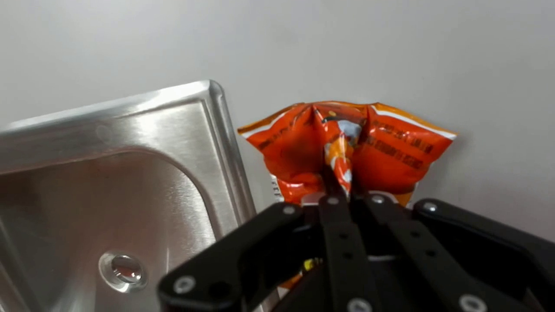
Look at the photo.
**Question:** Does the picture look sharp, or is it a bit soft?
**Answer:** A bit soft

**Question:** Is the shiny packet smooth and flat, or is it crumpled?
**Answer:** Crumpled

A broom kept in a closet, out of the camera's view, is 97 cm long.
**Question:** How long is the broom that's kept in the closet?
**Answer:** 97 cm

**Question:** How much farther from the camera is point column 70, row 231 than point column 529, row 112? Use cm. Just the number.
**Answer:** 23.1

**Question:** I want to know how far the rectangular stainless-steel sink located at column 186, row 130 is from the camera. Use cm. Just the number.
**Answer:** 20.0

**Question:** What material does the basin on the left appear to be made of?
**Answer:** Metal

